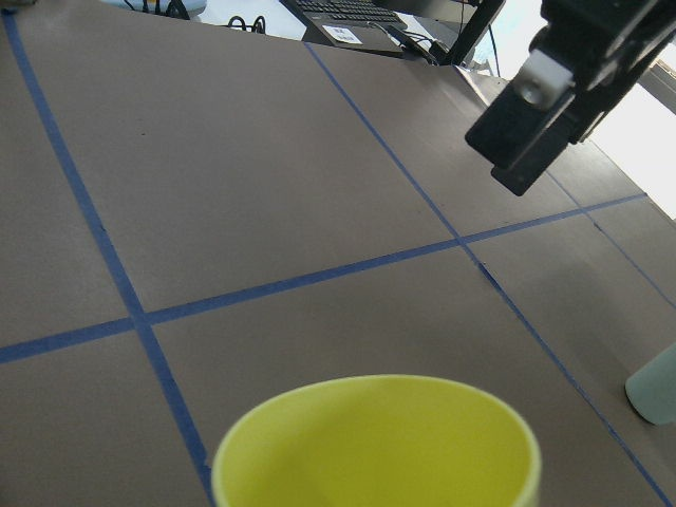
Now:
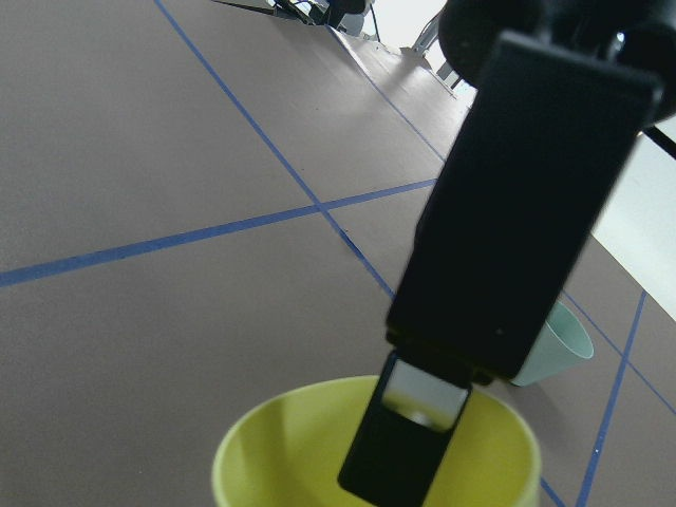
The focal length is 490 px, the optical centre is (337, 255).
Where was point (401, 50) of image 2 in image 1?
hidden
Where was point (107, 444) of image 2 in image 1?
hidden
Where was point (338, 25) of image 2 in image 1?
[461, 63]
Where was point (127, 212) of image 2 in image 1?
[311, 244]
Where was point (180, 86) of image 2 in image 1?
[338, 131]
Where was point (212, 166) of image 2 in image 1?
[370, 203]
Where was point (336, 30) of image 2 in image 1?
[460, 68]
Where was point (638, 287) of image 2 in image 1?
out of view
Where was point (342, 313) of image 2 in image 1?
[486, 341]
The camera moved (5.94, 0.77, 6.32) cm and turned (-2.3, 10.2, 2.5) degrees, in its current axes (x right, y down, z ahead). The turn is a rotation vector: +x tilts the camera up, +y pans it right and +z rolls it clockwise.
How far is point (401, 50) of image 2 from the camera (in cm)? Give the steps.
In image 1: hidden, so can't triangulate
Depth by eye ≈ 119.2 cm
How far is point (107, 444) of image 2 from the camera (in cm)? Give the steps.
In image 1: hidden, so can't triangulate
Depth by eye ≈ 27.4 cm
